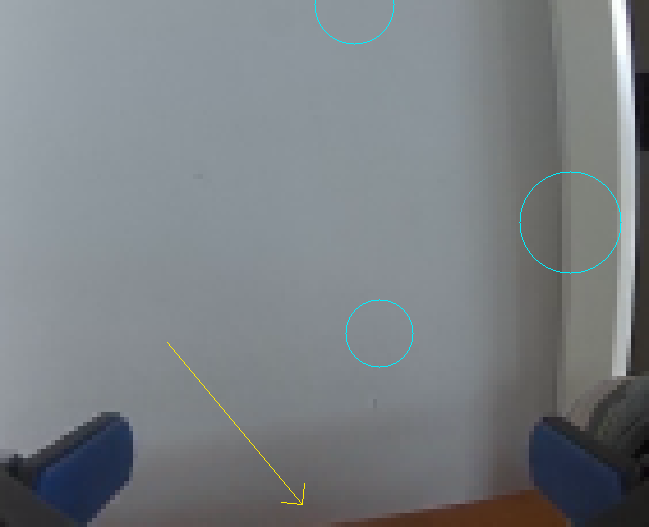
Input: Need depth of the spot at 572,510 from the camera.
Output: 11.2 centimeters.
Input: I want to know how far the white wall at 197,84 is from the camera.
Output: 47.9 centimeters.
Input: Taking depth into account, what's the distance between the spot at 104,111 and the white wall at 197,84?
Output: 8.0 centimeters.
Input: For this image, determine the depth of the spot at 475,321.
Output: 55.9 centimeters.
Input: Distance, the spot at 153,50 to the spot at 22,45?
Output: 11.6 centimeters.
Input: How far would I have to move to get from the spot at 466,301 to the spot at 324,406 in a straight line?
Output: 16.2 centimeters.
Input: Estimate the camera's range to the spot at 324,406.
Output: 56.2 centimeters.
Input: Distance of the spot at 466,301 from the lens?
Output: 55.3 centimeters.
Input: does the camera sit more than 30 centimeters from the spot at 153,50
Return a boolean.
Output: True
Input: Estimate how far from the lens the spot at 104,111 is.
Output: 47.6 centimeters.
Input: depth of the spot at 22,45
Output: 45.2 centimeters.
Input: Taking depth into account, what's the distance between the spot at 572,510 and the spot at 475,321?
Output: 45.6 centimeters.
